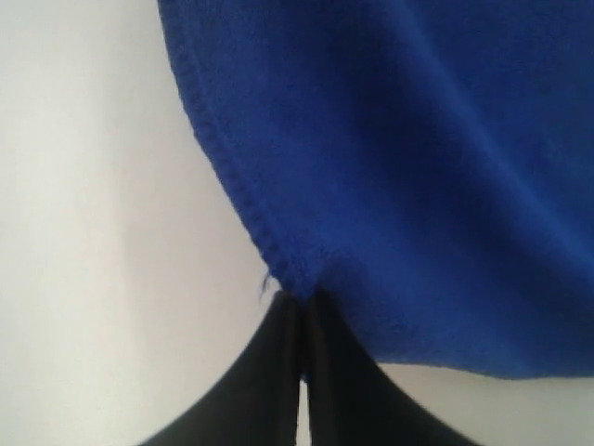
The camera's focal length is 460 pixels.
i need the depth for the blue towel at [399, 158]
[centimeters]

approx. 16.6 cm

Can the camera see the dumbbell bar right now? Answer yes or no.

no

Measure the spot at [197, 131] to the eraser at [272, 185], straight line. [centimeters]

I don't see an eraser.

